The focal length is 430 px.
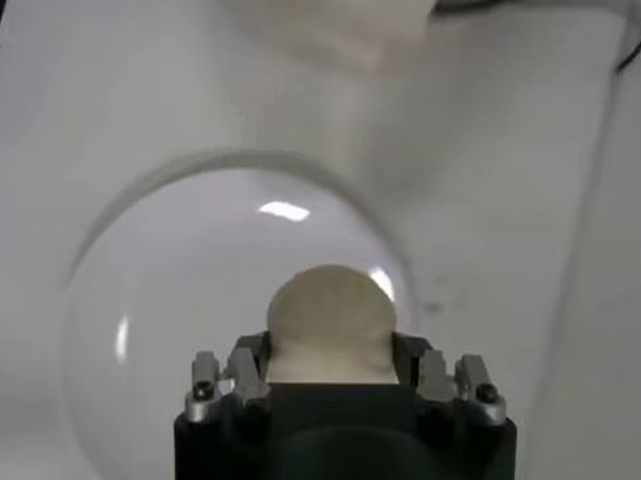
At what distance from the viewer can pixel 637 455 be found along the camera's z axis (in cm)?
47.4

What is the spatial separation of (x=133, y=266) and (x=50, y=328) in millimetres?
87

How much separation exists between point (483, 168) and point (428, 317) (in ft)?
0.548

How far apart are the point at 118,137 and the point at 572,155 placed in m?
0.473

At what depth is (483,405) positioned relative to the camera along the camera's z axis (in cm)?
14.9

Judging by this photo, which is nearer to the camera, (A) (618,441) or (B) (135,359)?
(B) (135,359)

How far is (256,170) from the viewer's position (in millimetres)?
383

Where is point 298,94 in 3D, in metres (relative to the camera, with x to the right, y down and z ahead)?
(-0.021, -0.137, 0.410)

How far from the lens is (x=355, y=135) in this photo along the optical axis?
42.4 centimetres

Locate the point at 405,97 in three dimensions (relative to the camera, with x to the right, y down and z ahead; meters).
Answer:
(0.085, -0.143, 0.437)

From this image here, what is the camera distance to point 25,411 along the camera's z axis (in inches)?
13.96

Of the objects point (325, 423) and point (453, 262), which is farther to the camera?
point (453, 262)

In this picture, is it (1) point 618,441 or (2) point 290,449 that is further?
(1) point 618,441

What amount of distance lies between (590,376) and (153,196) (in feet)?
1.577

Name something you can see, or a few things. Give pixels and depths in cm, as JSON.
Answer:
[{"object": "plate", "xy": [149, 339], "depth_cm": 37.5}]

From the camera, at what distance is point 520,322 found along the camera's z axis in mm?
478

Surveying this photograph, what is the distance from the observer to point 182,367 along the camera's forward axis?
38.3 centimetres

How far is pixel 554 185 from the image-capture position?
1.588 feet
